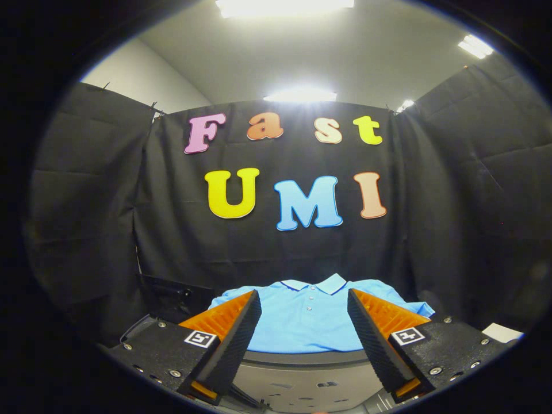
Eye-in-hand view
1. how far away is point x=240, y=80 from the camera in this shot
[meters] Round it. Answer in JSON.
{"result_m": 2.14}
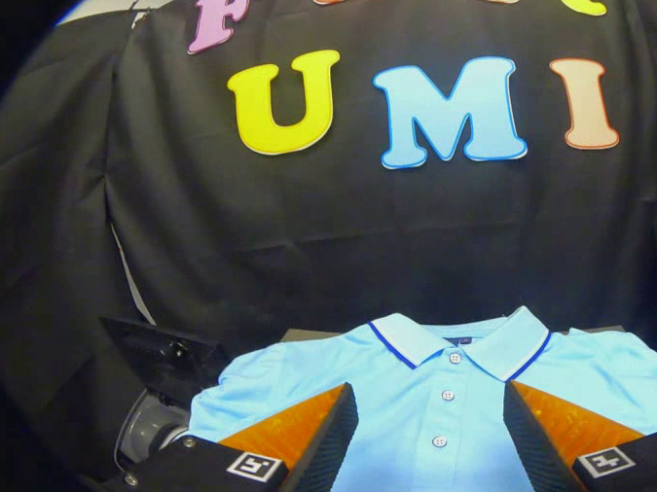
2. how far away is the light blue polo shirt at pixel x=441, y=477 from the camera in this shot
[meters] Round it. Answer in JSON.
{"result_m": 0.13}
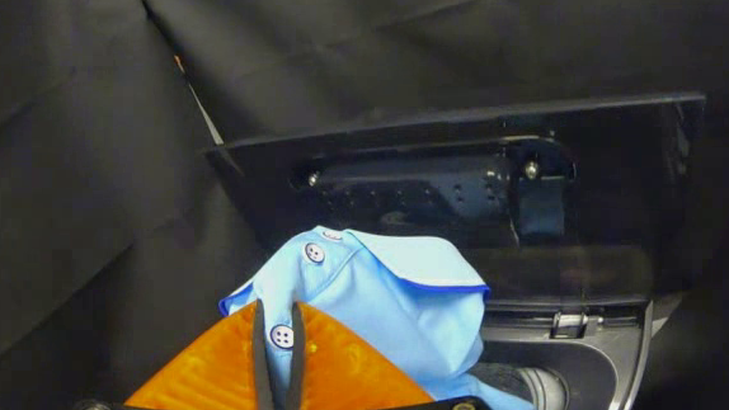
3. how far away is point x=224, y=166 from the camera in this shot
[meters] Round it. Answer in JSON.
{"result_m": 0.34}
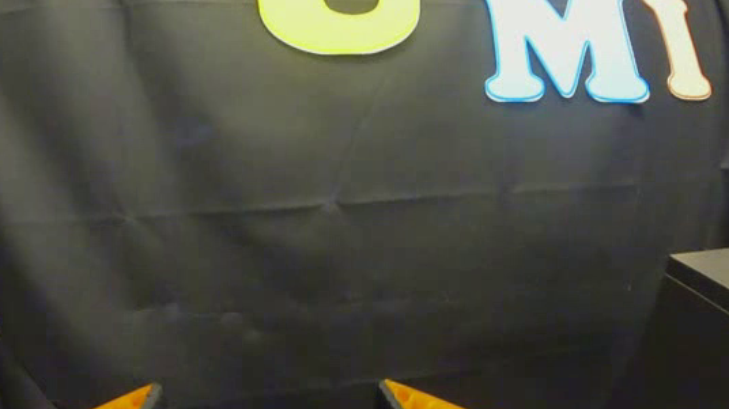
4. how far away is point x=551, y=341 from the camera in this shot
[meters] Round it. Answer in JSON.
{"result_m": 0.83}
